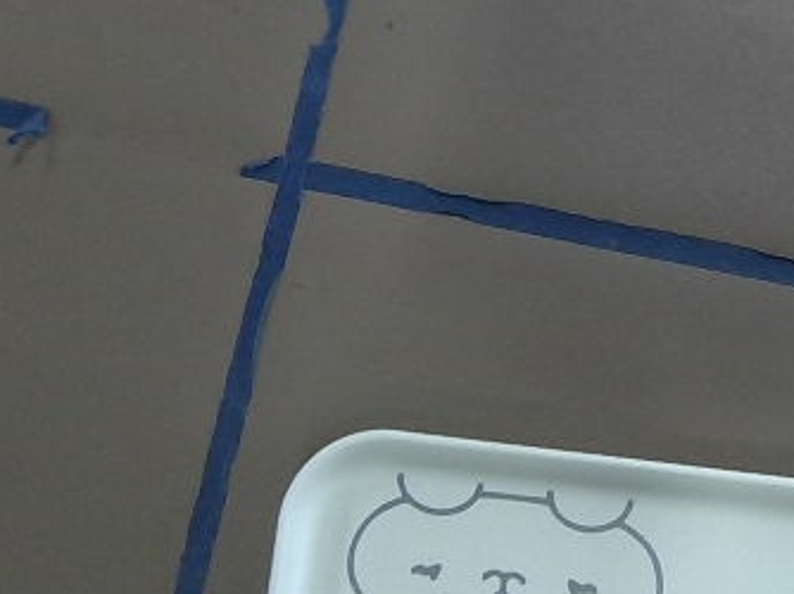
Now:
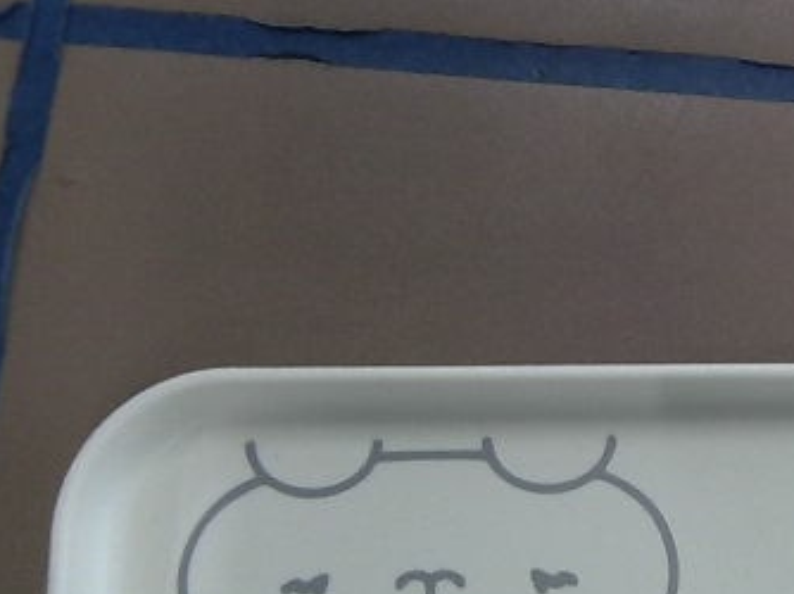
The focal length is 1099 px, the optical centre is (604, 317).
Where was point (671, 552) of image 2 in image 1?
[660, 580]
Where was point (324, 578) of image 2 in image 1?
[438, 566]
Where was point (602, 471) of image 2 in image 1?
[622, 522]
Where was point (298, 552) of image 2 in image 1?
[424, 548]
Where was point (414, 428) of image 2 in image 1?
[505, 478]
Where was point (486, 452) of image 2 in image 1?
[549, 500]
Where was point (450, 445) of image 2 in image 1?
[527, 492]
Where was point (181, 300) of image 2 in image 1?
[365, 374]
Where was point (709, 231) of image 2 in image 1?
[716, 369]
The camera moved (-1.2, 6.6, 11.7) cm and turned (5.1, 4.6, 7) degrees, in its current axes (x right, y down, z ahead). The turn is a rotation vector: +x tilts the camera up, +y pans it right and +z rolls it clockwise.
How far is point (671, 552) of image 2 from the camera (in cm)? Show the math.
Same point in image 1: (660, 580)
Lens distortion: small
With the camera's turn undone = (660, 580) rotated by (-5.1, -4.6, -7) degrees = (611, 681)
Parallax in y = 681 - 552 = 129 px
Pixels from centre = 681 - 317 = 364 px
Depth = (focal length * move down - pixels from centre * move ahead) / parallax = (1099 * 6.6 - 364 * 11.7) / 129 = (7253.4 - 4258.8) / 129 = 2994.6 / 129 = 23.2 cm
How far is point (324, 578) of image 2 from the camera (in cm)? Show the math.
Same point in image 1: (438, 566)
Lens distortion: small
With the camera's turn undone = (438, 566) rotated by (-5.1, -4.6, -7) degrees = (380, 700)
Parallax in y = 700 - 578 = 122 px
Pixels from centre = 700 - 317 = 383 px
Depth = (focal length * move down - pixels from centre * move ahead) / parallax = (1099 * 6.6 - 383 * 11.7) / 122 = (7253.4 - 4481.1) / 122 = 2772.3 / 122 = 22.7 cm
